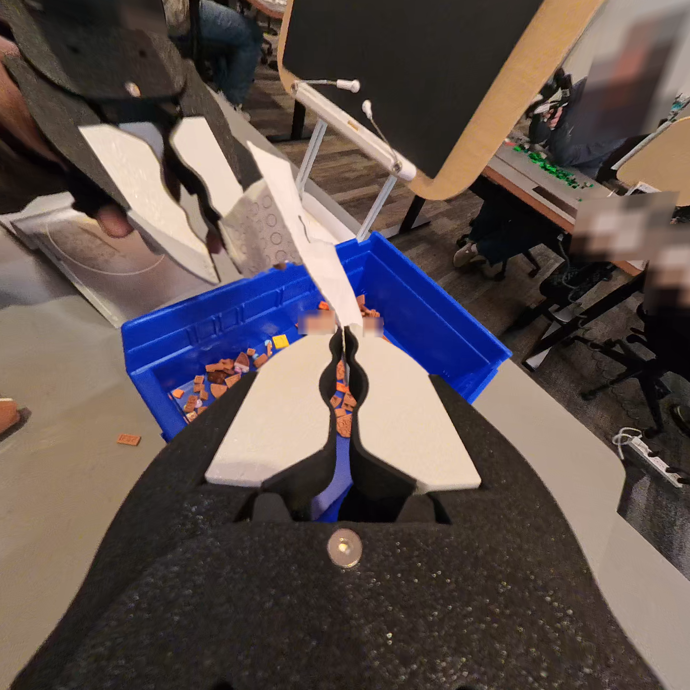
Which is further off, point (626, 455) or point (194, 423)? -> point (626, 455)
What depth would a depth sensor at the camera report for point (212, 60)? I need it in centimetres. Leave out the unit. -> 194.1
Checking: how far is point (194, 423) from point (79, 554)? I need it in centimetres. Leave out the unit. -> 24.3
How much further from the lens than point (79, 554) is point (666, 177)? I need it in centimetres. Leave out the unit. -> 87.2
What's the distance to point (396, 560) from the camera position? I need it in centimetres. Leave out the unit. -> 4.9
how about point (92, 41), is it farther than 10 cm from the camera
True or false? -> true
